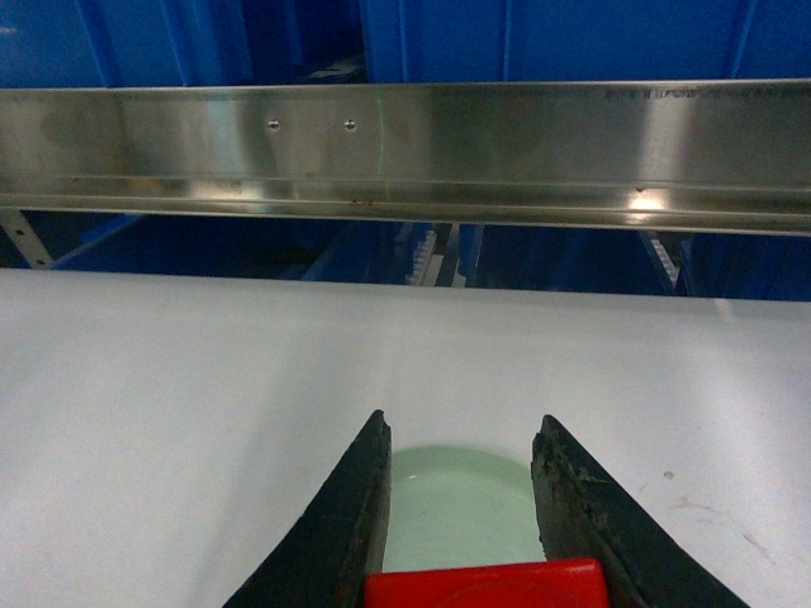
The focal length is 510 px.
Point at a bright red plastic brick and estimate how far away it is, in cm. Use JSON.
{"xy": [488, 584], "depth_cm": 6.8}
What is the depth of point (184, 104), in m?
0.367
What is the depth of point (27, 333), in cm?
45.6
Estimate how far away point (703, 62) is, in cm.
31.0
